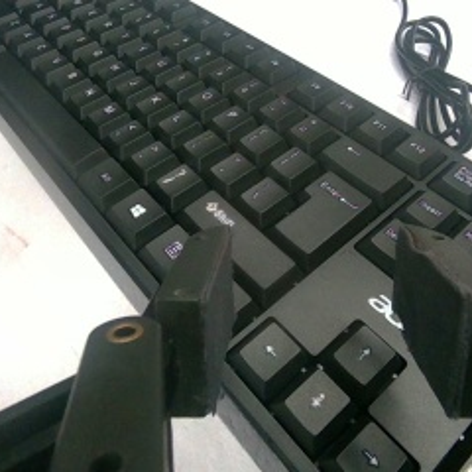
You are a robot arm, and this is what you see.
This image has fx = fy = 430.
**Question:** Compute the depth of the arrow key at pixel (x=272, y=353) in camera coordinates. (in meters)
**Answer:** 0.12 m

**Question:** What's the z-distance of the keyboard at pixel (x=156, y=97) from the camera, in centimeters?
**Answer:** 19 cm

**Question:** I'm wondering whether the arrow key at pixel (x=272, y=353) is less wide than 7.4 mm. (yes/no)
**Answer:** no

